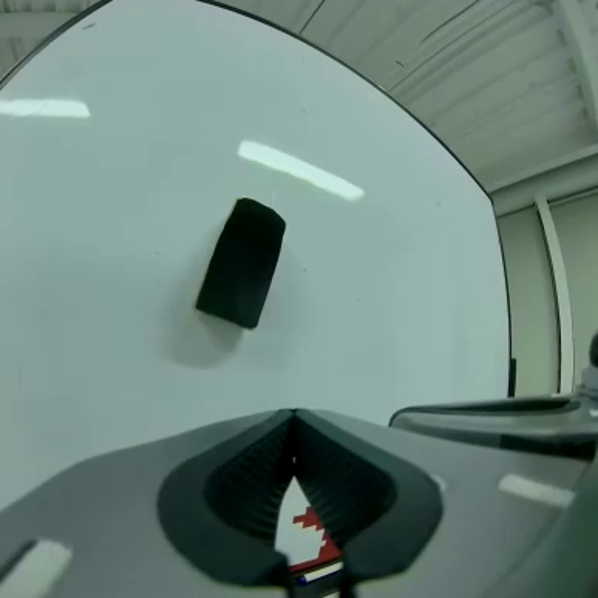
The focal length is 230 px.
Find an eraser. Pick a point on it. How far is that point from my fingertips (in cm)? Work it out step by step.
Where the fingertips would meet: pixel (313, 407), depth ≈ 11.0 cm
Eraser: pixel (241, 263), depth ≈ 19.8 cm
Forward = object depth - fingertip depth = 19.8 - 11.0 = 8.8 cm
Right of the fingertips ≈ -5.6 cm
Down from the fingertips ≈ -8.6 cm
Total distance = √(forward² + right² + down²) = √(8.8² + (-5.6)² + (-8.6)²) = 13.5 cm
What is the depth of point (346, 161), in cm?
30.2
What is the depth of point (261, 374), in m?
0.205
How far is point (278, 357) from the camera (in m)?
0.215
